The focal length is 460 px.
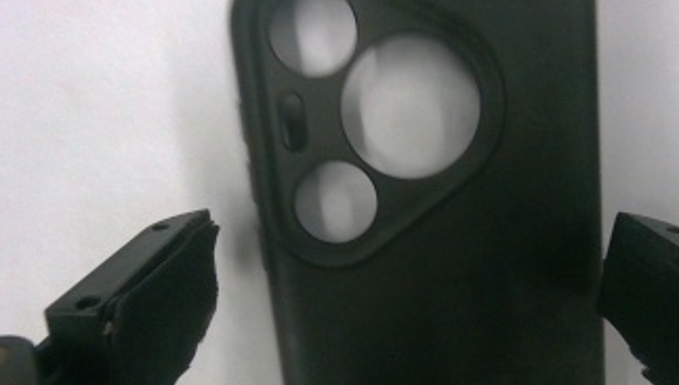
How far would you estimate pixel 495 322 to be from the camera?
0.342 ft

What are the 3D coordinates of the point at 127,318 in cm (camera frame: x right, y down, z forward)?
(-3.0, 1.8, 6.4)

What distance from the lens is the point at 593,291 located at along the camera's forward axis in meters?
0.103

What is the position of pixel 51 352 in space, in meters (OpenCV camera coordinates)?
(-0.038, 0.021, 0.062)

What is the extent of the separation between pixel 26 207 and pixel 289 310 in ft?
0.222

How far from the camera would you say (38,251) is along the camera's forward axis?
0.372 ft

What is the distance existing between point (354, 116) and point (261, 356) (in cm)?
6.4

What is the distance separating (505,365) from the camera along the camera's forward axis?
10.6 cm

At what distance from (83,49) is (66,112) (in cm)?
1.5

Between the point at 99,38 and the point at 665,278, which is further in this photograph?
the point at 99,38

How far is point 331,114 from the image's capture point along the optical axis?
9.9 centimetres

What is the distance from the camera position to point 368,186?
109mm

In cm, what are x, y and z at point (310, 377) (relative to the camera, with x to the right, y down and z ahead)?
(-0.7, 4.4, 10.7)

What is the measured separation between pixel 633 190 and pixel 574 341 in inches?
1.57

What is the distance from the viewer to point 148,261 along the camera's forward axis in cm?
7.2

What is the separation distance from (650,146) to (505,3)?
0.167 ft

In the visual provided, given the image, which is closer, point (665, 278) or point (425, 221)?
point (665, 278)

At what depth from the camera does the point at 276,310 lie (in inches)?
4.26

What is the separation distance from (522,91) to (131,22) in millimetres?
88

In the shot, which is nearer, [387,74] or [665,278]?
[665,278]

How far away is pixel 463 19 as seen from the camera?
96mm
